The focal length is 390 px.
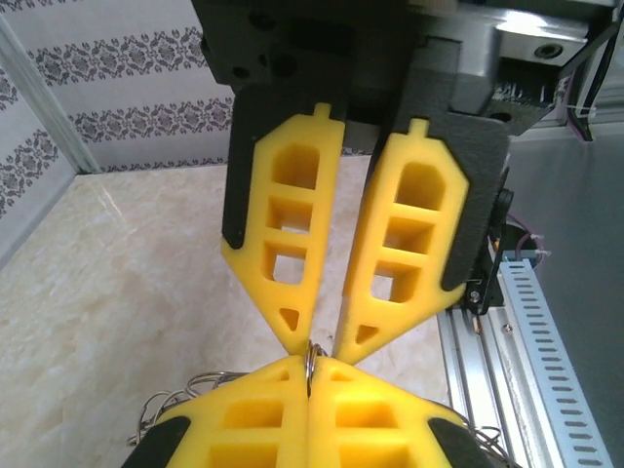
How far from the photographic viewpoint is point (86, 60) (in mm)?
721

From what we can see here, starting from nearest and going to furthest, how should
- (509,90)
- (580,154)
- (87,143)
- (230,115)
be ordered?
(509,90) → (580,154) → (230,115) → (87,143)

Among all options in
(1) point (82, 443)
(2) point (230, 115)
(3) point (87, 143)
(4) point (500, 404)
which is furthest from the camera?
(3) point (87, 143)

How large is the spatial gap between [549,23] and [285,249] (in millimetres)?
83

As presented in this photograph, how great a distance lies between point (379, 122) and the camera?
12.4cm

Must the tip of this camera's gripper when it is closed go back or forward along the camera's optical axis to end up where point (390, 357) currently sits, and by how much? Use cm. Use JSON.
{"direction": "forward", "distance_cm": 34.7}

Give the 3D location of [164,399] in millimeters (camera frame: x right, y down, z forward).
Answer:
(-165, 189, 445)

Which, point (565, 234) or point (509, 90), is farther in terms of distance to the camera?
point (565, 234)

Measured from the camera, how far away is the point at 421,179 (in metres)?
0.093

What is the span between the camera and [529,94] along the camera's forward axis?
0.348 ft

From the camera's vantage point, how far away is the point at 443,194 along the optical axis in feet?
0.291

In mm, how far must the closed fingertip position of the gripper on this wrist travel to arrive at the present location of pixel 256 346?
400

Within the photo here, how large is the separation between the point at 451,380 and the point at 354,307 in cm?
37.6

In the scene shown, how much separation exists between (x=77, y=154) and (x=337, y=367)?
3.158ft

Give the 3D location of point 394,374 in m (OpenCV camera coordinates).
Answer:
(0.099, 0.153, 0.425)

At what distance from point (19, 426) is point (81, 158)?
2.001 ft

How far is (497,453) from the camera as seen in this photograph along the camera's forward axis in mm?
358

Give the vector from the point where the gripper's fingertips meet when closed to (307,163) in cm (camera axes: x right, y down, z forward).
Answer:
(0.0, -5.3, 0.4)

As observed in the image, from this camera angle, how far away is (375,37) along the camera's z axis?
8.7cm

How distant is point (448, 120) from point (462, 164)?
0.034 ft

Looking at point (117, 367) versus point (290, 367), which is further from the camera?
point (117, 367)

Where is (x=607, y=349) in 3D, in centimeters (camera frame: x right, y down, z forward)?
(32.6, 12.1, 40.9)

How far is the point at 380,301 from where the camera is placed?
0.309 ft

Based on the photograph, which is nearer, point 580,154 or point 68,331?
point 68,331

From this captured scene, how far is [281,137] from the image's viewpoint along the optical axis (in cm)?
9.0

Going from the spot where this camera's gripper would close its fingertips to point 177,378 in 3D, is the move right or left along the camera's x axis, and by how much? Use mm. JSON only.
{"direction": "left", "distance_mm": 155}

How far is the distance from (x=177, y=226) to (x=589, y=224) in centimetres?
63.0
